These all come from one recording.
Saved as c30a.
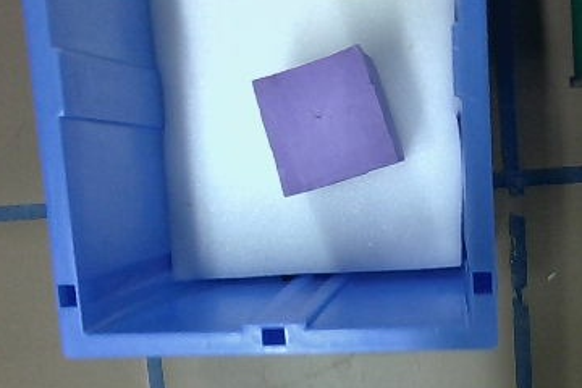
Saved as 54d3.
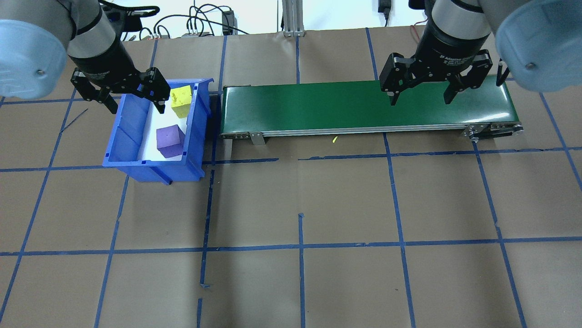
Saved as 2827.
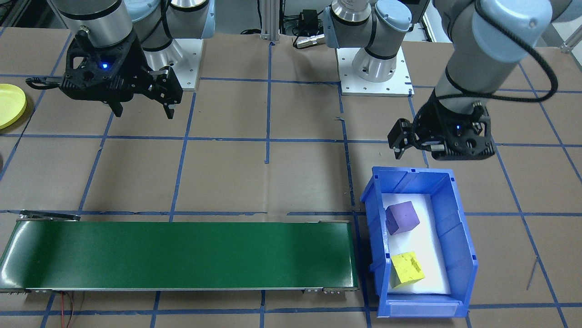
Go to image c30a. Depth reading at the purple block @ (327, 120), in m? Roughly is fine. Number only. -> 0.37
